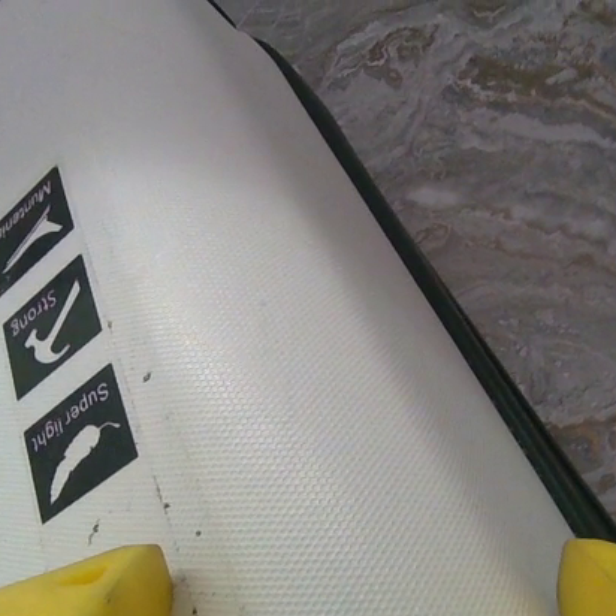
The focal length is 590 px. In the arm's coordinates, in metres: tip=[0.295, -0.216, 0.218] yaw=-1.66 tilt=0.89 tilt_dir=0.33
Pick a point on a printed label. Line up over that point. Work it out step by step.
Printed label: at (59, 322)
Going straight down, the gripper lands at: (357, 580)
Gap right in the image ≈ -0.067 m
Gap up in the image ≈ 0.053 m
Image right, in the arm's axes = (cos(yaw), sin(yaw)) = (cos(-1.66), sin(-1.66)) = (-0.089, -0.996)
Image up, in the arm's axes = (-sin(yaw), cos(yaw)) = (0.996, -0.089)
Move = gap right × image right + gap up × image up = -0.067 × (-0.089, -0.996) + 0.053 × (0.996, -0.089) = (0.059, 0.062) m
Target = tip + move = (0.295, -0.216) + (0.059, 0.062) = (0.354, -0.154) m
Distance to move = √(0.059² + 0.062²) = 0.086 m
Lined up already (within 0.02 m)? 0.086 ≥ 0.02, so no
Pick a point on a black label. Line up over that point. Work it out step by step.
Black label: at (81, 441)
Going straight down, the gripper lands at: (357, 580)
Gap right in the image ≈ -0.057 m
Gap up in the image ≈ 0.026 m
Image right, in the arm's axes = (cos(yaw), sin(yaw)) = (cos(-1.66), sin(-1.66)) = (-0.089, -0.996)
Image up, in the arm's axes = (-sin(yaw), cos(yaw)) = (0.996, -0.089)
Move = gap right × image right + gap up × image up = -0.057 × (-0.089, -0.996) + 0.026 × (0.996, -0.089) = (0.031, 0.054) m
Target = tip + move = (0.295, -0.216) + (0.031, 0.054) = (0.326, -0.162) m
Distance to move = √(0.031² + 0.054²) = 0.062 m
Lined up already (within 0.02 m)? 0.062 ≥ 0.02, so no
